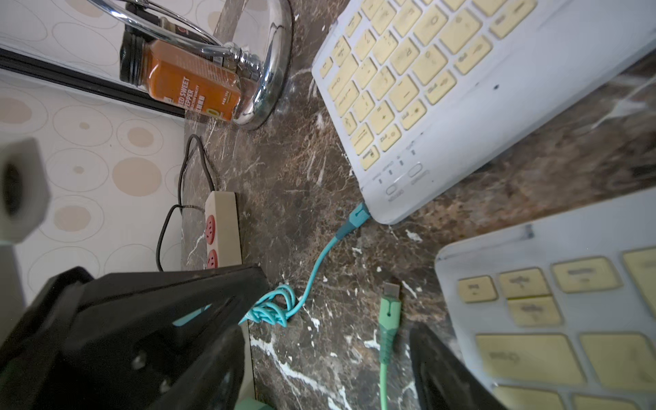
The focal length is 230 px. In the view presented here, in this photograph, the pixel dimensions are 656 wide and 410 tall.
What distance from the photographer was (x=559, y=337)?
7.9 centimetres

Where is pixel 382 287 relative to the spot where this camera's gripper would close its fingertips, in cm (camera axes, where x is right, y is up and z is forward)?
(3.3, 0.4, 4.3)

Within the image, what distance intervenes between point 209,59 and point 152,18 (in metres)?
0.063

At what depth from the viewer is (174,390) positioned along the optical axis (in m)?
0.061

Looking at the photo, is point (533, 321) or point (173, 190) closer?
point (533, 321)

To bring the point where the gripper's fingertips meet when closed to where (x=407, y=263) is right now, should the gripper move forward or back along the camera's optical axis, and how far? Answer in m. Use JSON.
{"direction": "forward", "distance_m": 0.032}

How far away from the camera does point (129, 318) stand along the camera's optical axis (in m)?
0.098

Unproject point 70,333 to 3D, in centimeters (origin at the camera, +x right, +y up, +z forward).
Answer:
(-10.2, -4.8, 9.1)

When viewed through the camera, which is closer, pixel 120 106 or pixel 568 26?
pixel 568 26

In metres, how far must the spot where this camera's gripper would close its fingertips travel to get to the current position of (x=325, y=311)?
0.083

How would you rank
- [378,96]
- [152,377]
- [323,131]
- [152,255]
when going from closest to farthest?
[152,377] < [378,96] < [323,131] < [152,255]

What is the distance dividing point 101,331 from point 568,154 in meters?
0.190

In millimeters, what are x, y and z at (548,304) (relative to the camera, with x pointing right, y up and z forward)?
(79, -34, 81)

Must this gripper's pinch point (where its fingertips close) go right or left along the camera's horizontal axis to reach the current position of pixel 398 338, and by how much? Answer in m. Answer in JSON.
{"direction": "right", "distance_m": 0.040}

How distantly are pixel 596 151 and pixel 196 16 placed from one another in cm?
66.5

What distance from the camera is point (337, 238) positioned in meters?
0.165

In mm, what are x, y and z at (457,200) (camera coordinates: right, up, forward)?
(63, 1, 110)

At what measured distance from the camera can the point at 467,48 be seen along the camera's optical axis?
0.347 ft

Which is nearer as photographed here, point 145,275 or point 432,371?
point 432,371

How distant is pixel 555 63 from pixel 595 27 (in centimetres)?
1.2

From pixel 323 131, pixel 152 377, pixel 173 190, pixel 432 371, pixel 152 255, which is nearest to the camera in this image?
pixel 432 371

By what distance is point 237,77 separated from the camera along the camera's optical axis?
273 millimetres

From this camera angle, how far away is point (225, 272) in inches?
5.14

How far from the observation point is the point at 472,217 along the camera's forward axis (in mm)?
105

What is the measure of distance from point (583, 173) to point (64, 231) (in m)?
0.813

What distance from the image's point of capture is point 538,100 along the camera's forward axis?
3.39 inches
